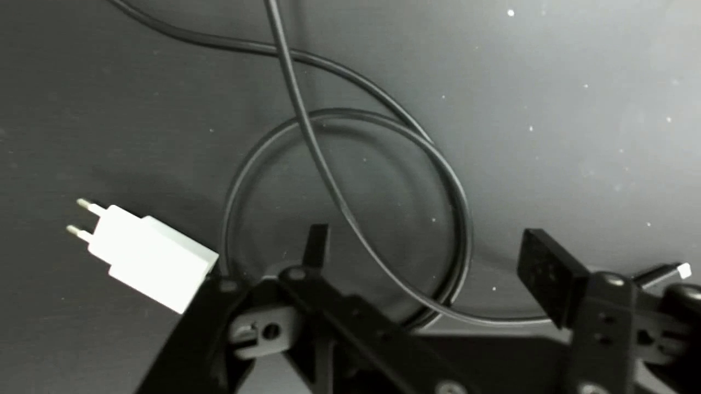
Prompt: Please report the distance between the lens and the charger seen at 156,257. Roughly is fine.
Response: 24 centimetres

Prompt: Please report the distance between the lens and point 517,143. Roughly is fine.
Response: 22 centimetres

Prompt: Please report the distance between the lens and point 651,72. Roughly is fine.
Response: 21 centimetres

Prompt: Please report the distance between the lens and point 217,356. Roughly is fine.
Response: 9 centimetres

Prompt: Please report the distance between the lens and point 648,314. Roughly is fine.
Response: 11 centimetres

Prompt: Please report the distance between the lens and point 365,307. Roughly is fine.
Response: 10 centimetres

